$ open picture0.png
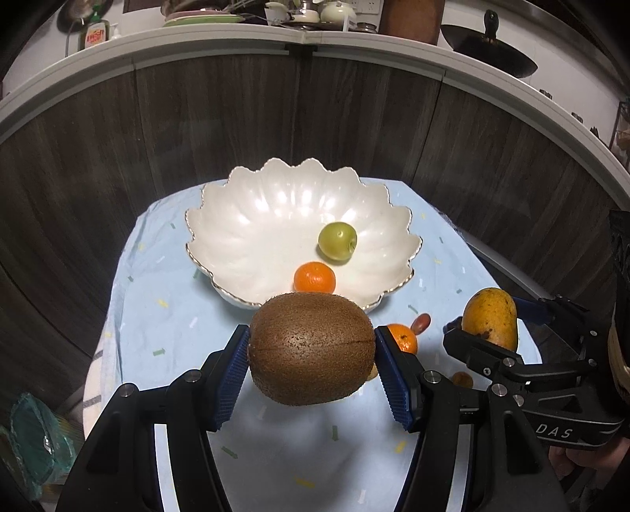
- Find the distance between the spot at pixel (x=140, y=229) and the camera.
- 307 millimetres.
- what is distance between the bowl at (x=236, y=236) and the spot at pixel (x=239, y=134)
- 359 millimetres.
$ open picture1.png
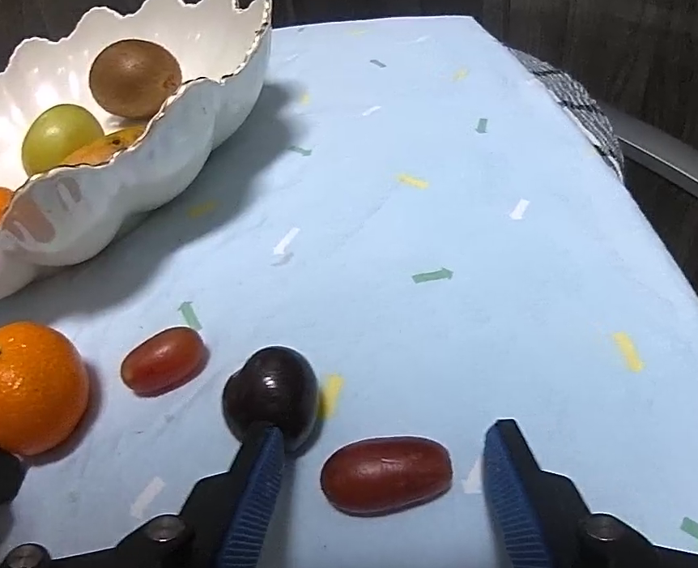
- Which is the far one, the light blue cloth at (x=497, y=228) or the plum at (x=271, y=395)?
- The light blue cloth.
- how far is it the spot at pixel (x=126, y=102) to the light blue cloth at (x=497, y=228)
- 227 millimetres.
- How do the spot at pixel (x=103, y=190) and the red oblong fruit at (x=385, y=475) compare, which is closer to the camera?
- The red oblong fruit at (x=385, y=475).
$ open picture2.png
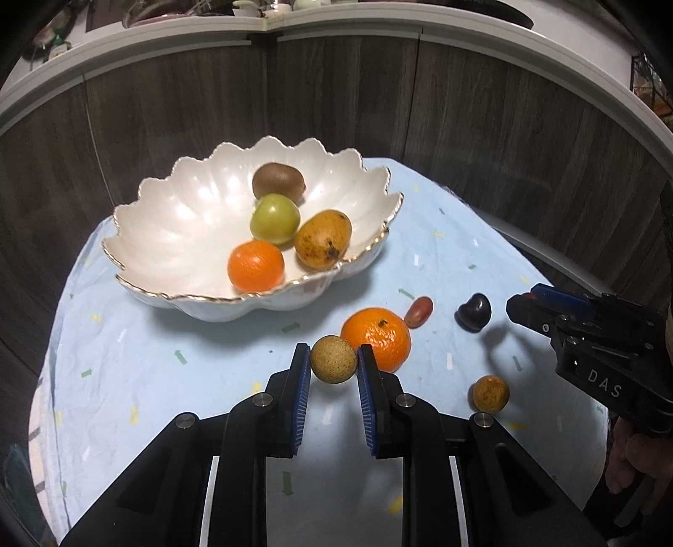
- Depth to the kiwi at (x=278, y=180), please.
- 263 millimetres.
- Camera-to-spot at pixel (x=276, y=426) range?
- 68 millimetres.
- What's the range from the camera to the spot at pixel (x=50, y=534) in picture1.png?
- 122 millimetres.
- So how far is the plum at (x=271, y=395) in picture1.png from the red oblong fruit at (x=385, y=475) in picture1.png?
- 35 millimetres.
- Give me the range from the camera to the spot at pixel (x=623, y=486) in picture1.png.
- 111 millimetres.
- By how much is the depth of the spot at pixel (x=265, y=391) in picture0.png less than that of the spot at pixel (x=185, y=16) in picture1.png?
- 207 millimetres.
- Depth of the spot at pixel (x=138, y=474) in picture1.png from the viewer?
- 136 millimetres.
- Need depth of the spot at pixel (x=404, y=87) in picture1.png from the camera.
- 283 millimetres.
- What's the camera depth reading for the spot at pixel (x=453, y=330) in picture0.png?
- 125 millimetres.
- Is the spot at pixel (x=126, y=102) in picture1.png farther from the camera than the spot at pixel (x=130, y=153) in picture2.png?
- No.
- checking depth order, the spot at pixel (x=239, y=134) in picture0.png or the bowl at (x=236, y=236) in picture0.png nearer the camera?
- The bowl at (x=236, y=236) in picture0.png.
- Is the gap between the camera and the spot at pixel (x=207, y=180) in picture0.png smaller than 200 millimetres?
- No.
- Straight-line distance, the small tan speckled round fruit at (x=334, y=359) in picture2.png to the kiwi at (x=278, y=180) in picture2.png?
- 223 millimetres.
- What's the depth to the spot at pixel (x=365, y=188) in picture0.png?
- 354 millimetres.
